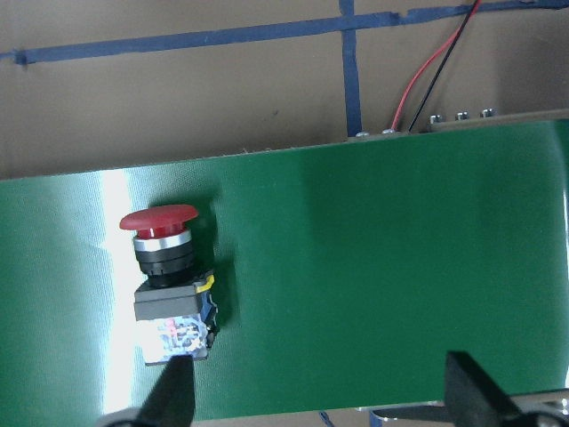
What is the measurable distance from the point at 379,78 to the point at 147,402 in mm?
251

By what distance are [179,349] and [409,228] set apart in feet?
0.45

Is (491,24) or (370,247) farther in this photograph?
(491,24)

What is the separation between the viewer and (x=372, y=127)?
293 mm

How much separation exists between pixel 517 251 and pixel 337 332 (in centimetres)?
10.9

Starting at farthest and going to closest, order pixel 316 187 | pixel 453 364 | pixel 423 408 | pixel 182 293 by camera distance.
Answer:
pixel 423 408, pixel 316 187, pixel 182 293, pixel 453 364

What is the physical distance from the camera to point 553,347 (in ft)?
0.75

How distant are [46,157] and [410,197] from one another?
0.845 feet

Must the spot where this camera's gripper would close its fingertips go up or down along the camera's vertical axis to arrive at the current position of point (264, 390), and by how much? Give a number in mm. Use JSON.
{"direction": "down", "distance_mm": 44}

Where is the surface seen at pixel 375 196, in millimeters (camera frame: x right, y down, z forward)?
(49, -10, 227)

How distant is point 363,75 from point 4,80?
26.0 centimetres

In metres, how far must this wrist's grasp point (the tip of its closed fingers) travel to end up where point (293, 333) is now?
0.08

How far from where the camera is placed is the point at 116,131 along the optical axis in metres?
0.30

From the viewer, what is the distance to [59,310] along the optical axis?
0.24m

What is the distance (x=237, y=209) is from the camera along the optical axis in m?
0.23

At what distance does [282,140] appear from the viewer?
0.30 meters

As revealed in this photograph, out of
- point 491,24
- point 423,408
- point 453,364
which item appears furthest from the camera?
point 491,24

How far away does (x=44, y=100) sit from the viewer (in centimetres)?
30.0

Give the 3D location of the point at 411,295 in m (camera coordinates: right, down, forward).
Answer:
(0.070, 0.046, 0.231)

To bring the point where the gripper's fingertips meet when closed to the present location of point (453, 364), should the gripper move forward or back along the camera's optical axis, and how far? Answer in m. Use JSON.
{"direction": "back", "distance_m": 0.023}

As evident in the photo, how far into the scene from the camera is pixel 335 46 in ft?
0.95

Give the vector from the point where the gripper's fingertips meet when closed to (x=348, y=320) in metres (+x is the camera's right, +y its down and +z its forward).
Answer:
(0.024, 0.003, 0.073)

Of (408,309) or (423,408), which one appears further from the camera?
(423,408)

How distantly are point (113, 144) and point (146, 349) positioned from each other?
6.21 inches

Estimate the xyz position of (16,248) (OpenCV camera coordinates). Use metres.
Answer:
(-0.157, 0.020, 0.240)

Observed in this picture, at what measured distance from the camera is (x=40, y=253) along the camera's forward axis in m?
0.24

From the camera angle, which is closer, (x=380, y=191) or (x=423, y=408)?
(x=380, y=191)
